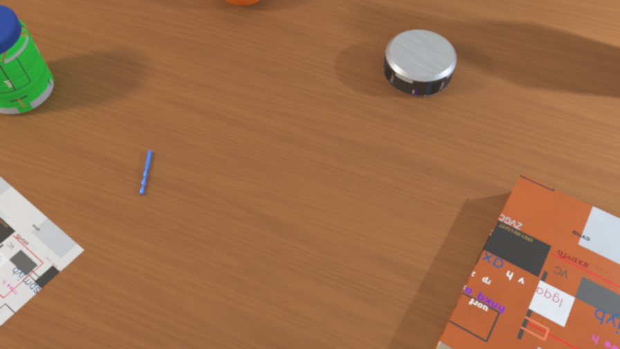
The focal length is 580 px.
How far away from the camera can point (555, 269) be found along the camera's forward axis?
54.6 centimetres

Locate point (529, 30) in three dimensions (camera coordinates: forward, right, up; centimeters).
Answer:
(76.8, 29.0, 19.1)

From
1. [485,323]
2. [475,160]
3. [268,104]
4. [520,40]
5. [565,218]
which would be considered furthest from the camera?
[520,40]

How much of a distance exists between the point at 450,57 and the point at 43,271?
0.51m

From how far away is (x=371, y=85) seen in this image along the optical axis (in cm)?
71.5

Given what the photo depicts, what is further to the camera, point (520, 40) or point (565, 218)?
point (520, 40)

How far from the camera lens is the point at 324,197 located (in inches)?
24.72

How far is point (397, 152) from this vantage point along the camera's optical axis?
0.66 meters

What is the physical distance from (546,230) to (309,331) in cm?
25.1

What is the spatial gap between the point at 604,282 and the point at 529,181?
120 millimetres

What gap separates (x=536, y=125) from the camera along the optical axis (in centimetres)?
68.2

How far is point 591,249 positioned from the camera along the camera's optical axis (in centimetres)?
55.8

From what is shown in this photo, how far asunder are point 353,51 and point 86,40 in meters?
0.35

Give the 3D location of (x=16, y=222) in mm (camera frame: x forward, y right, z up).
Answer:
(610, -308, -50)

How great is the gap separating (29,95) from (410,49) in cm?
45.0

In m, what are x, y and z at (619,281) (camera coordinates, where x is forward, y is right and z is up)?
(0.540, 0.288, -0.099)

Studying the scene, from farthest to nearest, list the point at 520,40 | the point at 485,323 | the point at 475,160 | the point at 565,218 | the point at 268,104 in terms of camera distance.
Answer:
the point at 520,40, the point at 268,104, the point at 475,160, the point at 565,218, the point at 485,323

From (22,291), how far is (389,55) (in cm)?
47.3

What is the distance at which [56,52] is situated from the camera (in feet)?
2.44

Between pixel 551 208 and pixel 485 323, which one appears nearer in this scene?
pixel 485 323

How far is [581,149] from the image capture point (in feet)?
2.18

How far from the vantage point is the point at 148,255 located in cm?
59.0

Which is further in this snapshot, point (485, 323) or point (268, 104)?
point (268, 104)
